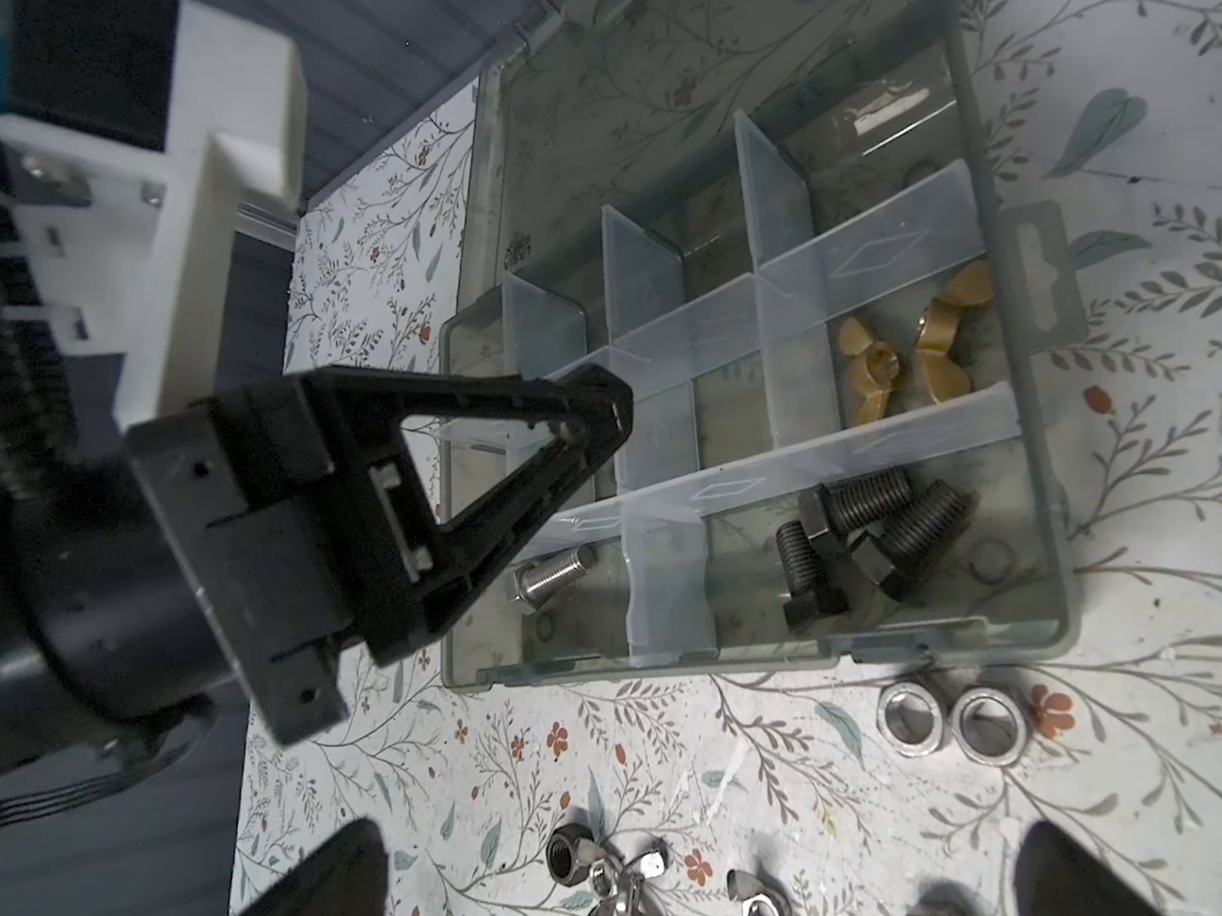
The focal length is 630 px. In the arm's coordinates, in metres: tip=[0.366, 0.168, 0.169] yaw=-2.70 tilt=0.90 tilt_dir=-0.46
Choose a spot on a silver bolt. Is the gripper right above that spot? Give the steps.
Silver bolt: at (556, 575)
Spot straight below the gripper: (970, 730)
Gap right in the image ~ -0.203 m
Gap up in the image ~ 0.058 m
Image right, in the arm's axes = (cos(yaw), sin(yaw)) = (cos(-2.70), sin(-2.70)) = (-0.904, -0.427)
Image up, in the arm's axes = (-sin(yaw), cos(yaw)) = (0.427, -0.904)
Move = gap right * image right + gap up * image up = -0.203 * (-0.904, -0.427) + 0.058 * (0.427, -0.904) = (0.208, 0.034) m
Target = tip + move = (0.366, 0.168) + (0.208, 0.034) = (0.574, 0.202) m
Distance to move = sqrt(0.208**2 + 0.034**2) = 0.211 m
Lined up (within 0.02 m)? 0.211 >= 0.02, so no
